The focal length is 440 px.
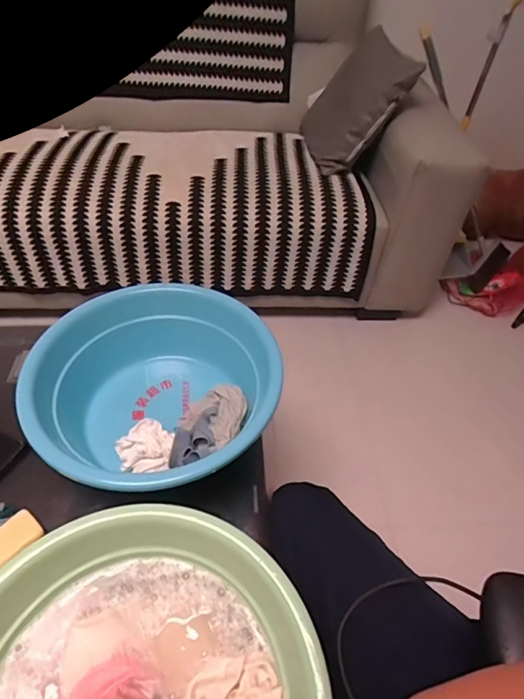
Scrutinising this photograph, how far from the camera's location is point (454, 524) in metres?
1.27

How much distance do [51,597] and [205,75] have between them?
1549 mm

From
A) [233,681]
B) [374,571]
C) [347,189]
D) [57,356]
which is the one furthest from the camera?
[347,189]

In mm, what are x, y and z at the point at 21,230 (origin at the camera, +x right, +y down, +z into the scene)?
(-634, -313, 1172)

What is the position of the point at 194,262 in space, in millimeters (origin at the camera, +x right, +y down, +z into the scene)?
(-192, -248, 1268)

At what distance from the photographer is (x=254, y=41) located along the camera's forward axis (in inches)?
55.60

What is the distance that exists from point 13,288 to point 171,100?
82.1 centimetres

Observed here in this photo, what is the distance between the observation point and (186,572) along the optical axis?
0.50 metres

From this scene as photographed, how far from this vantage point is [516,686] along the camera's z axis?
0.26 metres

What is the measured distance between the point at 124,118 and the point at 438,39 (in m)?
1.02

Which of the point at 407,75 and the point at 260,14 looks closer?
the point at 407,75

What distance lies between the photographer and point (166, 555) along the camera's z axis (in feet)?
1.66

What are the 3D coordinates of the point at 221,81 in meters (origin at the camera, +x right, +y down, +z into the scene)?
(-0.135, -0.894, 1.485)

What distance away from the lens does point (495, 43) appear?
1.19 metres

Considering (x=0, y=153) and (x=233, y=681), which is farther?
(x=0, y=153)

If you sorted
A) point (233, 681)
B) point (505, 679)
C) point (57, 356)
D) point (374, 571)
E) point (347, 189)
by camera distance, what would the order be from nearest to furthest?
point (505, 679), point (233, 681), point (374, 571), point (57, 356), point (347, 189)

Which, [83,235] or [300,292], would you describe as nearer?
[83,235]

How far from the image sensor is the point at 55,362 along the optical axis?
0.62 m

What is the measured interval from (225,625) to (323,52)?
1.52 metres

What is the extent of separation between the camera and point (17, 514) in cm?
57.9

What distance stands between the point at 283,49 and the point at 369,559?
146.1cm

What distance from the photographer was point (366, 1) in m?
1.29

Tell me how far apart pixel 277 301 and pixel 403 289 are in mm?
426
